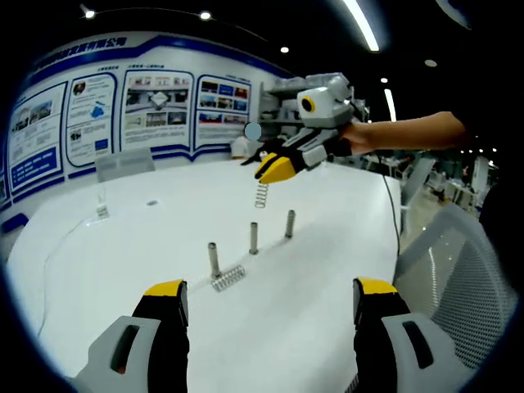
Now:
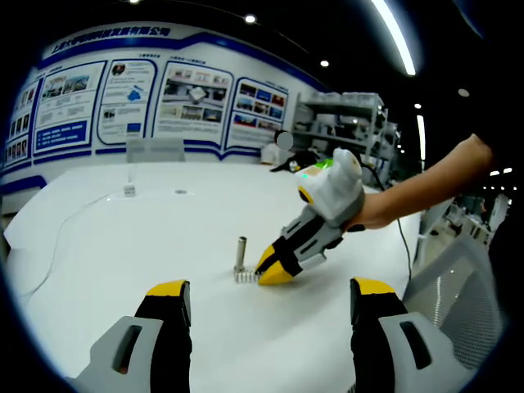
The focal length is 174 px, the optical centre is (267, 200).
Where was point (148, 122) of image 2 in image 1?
[115, 136]
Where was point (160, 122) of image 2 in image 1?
[127, 134]
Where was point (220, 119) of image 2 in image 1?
[185, 120]
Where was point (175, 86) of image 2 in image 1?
[136, 95]
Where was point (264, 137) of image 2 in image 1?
[232, 132]
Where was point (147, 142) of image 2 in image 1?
[116, 156]
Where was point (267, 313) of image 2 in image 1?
[251, 317]
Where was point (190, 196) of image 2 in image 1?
[161, 206]
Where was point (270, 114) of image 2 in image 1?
[235, 107]
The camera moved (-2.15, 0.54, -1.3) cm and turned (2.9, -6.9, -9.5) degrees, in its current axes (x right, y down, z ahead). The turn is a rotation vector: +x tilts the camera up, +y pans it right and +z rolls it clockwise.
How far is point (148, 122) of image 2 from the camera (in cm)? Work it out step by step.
In image 1: (115, 136)
Lens distortion: too large to triangulate
Depth ≈ 154.8 cm
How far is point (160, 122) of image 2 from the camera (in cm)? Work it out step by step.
In image 1: (127, 134)
Lens distortion: too large to triangulate
Depth ≈ 164.3 cm
